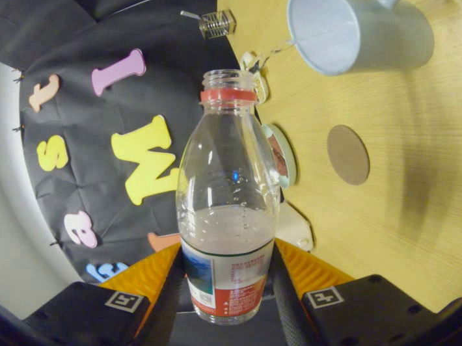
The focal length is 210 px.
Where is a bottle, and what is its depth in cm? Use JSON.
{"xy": [228, 201], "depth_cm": 10.1}
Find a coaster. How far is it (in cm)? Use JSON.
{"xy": [348, 155], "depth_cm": 26.8}
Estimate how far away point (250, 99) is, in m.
0.109
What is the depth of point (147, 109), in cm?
82.2
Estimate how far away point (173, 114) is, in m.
0.814
